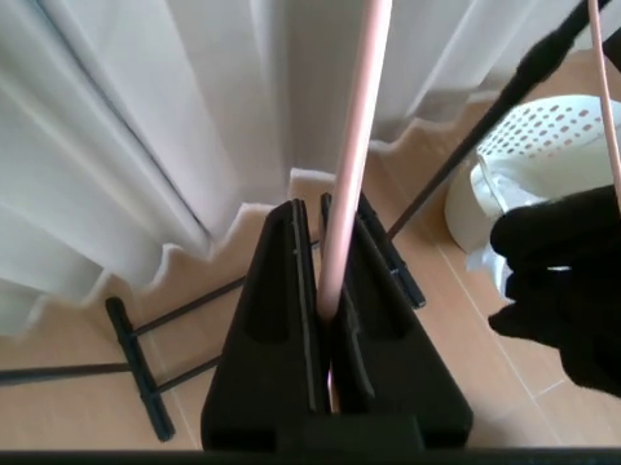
The camera depth at the surface at 95,355 is 110cm.
The camera depth at the surface at 190,351 is 112cm.
The camera depth at the surface at 264,134 is 82cm.
The camera depth at the surface at 120,167 is 68cm.
The camera depth at the surface at 174,257 is 119cm.
The camera depth at the surface at 86,189 is 72cm.
Looking through the camera, the surface at 71,168 is about 66cm away.
The 3D distance between the surface at 174,257 and the surface at 71,168 comes to 56cm.
